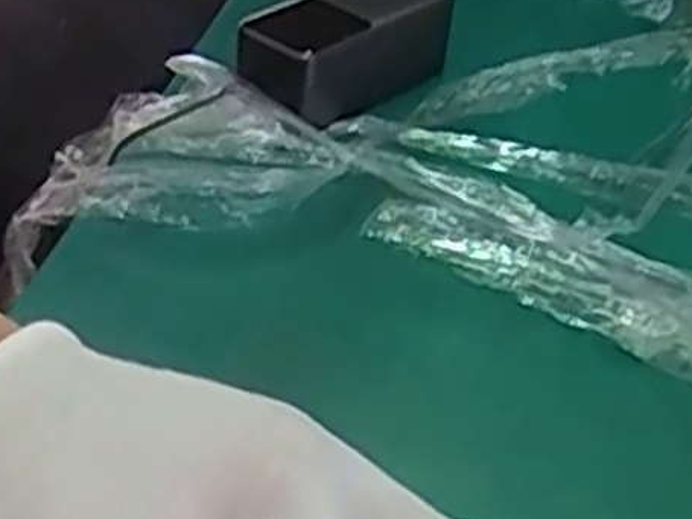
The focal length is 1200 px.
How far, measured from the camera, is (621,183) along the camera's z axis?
622 millimetres

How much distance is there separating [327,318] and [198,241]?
69 millimetres

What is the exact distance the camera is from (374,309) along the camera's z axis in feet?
1.821

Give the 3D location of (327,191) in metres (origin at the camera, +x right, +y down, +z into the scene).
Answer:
(-0.009, -0.033, 0.583)

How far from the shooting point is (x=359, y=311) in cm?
55.5

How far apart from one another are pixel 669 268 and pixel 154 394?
34.0 cm

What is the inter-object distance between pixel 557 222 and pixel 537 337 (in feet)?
0.219

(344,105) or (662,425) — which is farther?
(344,105)

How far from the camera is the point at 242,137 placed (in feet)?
1.997

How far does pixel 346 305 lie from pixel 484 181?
0.102m

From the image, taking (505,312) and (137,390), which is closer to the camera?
(137,390)

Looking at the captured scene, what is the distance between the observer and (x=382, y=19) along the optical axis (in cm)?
64.0

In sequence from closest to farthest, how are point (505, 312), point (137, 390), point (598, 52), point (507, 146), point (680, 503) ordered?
point (137, 390), point (680, 503), point (505, 312), point (507, 146), point (598, 52)

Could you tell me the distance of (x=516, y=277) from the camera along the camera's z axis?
1.811 ft

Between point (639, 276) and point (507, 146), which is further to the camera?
point (507, 146)

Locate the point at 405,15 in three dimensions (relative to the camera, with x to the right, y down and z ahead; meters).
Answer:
(0.032, -0.132, 0.647)

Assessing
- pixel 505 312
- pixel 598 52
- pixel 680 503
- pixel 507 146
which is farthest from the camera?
pixel 598 52

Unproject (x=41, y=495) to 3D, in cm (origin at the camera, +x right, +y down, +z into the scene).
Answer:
(-6.2, 4.8, 24.6)

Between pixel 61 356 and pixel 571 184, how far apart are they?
15.32 inches

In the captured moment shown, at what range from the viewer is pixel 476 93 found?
0.683 metres

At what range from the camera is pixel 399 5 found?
0.645 metres

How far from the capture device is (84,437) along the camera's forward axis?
0.260 m

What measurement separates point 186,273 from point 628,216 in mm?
212
